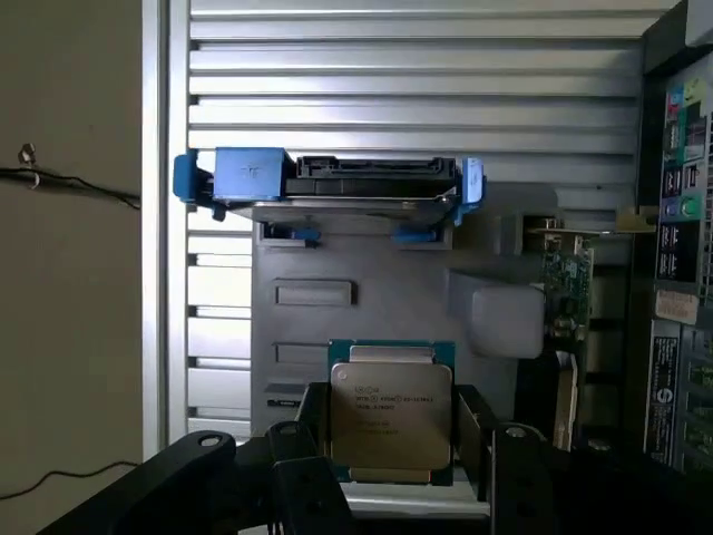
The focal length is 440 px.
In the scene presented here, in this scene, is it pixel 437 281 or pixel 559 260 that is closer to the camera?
pixel 559 260

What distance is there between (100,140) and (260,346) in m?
1.13

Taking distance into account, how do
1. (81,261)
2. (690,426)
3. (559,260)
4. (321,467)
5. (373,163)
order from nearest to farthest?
1. (321,467)
2. (373,163)
3. (559,260)
4. (690,426)
5. (81,261)

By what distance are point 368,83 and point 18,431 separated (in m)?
1.46

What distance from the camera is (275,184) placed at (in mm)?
160

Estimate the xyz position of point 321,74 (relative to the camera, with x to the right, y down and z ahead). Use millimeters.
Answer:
(-25, -143, 314)

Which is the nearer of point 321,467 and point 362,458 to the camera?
point 321,467

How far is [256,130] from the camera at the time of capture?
1.049ft

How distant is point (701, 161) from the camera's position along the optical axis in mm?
246

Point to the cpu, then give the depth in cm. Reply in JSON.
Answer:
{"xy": [390, 414], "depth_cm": 13.7}

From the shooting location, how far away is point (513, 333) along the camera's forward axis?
0.17 meters

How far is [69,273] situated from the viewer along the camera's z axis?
119.2 cm

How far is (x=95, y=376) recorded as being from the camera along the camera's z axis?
119.9cm

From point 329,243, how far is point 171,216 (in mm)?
122

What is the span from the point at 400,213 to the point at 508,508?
0.13m

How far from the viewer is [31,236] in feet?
3.94

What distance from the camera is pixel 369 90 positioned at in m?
0.31

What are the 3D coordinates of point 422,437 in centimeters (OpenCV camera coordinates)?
(2.1, 5.1, 13.5)
